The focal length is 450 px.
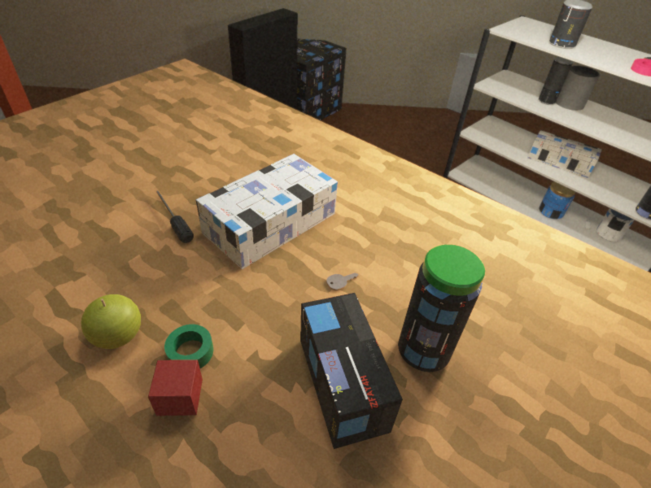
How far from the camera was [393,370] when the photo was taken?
51.6cm

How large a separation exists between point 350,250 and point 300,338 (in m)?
0.171

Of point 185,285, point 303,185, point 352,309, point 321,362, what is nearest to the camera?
point 321,362

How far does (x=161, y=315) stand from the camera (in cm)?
55.4

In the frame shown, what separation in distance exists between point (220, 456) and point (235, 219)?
0.286 metres

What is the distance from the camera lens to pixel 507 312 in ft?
1.921

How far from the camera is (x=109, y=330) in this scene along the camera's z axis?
48.2 centimetres

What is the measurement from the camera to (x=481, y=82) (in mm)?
1509

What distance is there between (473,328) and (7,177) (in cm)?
75.1

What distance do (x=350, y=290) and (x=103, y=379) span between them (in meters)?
0.306

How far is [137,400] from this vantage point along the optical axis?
0.474 metres

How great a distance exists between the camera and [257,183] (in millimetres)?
653

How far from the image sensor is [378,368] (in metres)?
0.435

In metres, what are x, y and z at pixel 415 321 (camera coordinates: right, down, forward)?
(0.094, 0.081, 0.470)

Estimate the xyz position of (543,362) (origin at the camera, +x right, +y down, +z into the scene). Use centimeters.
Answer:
(25.7, 14.0, 53.4)

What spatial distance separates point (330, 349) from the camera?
0.447 m

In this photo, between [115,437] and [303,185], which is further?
[303,185]

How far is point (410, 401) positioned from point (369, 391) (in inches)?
3.75

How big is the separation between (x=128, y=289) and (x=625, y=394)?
605 mm

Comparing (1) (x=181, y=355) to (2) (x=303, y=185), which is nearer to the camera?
(1) (x=181, y=355)

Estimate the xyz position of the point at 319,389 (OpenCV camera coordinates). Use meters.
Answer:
(-0.006, 0.152, 0.469)

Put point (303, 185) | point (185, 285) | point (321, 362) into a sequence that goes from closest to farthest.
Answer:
1. point (321, 362)
2. point (185, 285)
3. point (303, 185)
